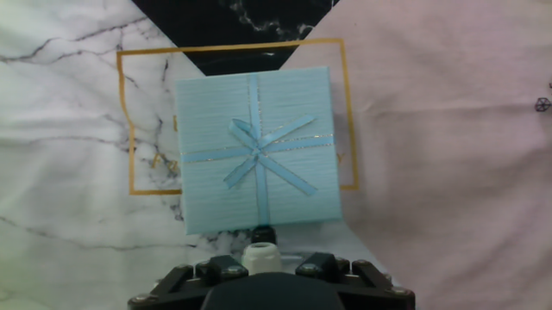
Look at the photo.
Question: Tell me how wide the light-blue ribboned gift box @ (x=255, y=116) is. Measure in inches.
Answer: 6 inches

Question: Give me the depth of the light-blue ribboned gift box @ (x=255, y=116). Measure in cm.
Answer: 38 centimeters

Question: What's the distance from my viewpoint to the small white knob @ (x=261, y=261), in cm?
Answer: 27 centimeters

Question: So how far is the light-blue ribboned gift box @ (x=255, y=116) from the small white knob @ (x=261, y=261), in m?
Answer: 0.15 meters

